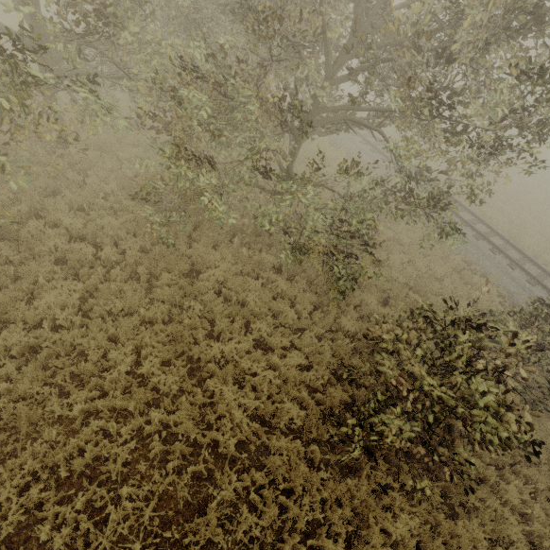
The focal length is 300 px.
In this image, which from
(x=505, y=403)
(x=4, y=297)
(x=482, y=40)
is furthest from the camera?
(x=4, y=297)

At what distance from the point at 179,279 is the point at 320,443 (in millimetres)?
5448

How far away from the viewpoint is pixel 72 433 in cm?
552

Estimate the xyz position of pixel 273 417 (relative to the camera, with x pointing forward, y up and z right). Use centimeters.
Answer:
(683, -319, -3)

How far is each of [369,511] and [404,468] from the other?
116cm

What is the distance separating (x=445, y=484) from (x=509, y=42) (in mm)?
8941

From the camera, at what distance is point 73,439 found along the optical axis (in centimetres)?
522

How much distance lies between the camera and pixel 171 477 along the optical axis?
5.34 m

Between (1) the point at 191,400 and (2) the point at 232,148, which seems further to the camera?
(2) the point at 232,148

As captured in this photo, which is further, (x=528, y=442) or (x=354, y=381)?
(x=354, y=381)

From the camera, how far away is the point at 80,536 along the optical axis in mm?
4726

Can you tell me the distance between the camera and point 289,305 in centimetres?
912

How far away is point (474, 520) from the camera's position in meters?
6.37

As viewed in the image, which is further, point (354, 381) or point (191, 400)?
point (354, 381)

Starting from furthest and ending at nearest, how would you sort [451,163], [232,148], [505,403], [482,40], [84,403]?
[232,148] > [451,163] > [84,403] > [505,403] > [482,40]

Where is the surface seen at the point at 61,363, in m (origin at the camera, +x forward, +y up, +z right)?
(5.93, -1.73, -4.17)

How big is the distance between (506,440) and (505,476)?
4363mm

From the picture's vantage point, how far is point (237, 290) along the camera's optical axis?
28.4 feet

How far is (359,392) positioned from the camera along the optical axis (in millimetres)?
7553

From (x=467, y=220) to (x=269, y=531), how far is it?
15.9 m

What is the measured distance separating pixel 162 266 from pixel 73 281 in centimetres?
209

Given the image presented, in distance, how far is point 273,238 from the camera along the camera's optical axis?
34.1ft

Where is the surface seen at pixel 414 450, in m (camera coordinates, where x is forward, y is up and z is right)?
(6.67, -3.83, 3.04)
